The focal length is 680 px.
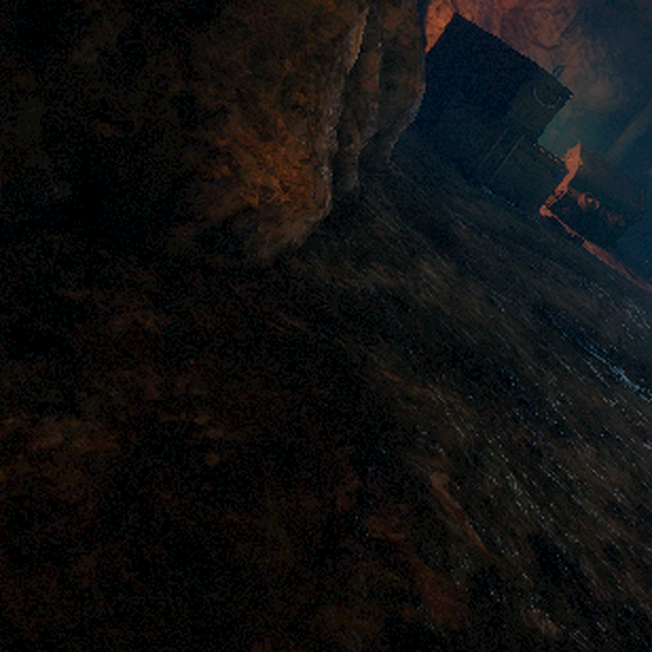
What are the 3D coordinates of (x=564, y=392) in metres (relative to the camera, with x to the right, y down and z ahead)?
(1.39, 0.36, 3.96)

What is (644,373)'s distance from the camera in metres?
5.70

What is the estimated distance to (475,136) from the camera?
29.8ft

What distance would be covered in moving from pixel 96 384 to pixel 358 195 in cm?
299

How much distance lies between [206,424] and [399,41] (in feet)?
13.4

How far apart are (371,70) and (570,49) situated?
10.4 meters

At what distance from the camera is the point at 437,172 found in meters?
7.45

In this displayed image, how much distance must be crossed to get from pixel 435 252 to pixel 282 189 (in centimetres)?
225

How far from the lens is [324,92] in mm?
2817

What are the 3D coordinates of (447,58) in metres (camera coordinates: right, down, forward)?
(1.85, -4.05, 9.56)

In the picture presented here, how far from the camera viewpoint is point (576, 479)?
10.3ft

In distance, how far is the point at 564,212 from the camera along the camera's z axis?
1100 centimetres

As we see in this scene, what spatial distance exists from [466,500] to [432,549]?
0.36 m

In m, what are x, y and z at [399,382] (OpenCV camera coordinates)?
(0.30, 0.20, 2.70)

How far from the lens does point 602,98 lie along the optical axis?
1336 centimetres

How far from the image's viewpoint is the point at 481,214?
6.97m

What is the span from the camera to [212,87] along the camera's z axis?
7.79 feet

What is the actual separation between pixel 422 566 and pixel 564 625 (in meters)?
0.53
